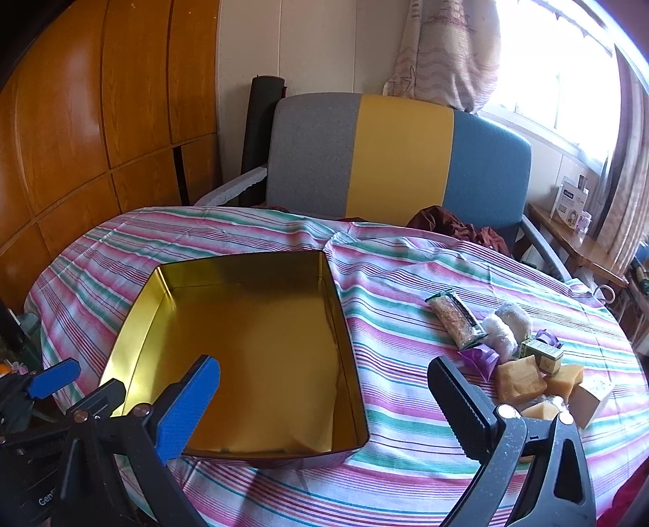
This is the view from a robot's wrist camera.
> Give me the difference in range between the surface at (332, 312) and the surface at (240, 488), the first being farther. [cm]
15.5 cm.
> Measure how far the surface at (408, 434) and the surface at (165, 277) are from each other. [cm]
40.6 cm.
> How much more distant than the surface at (165, 277) is the surface at (288, 230)? [cm]
16.6 cm.
> Tell me the distance from the viewpoint to the surface at (340, 161). [cm]
90.8 cm.
> depth of the surface at (424, 292)
[cm]
38.3 cm.
> Is the surface at (408, 434) at less than 9.1 cm from the camera? True or false?
False.
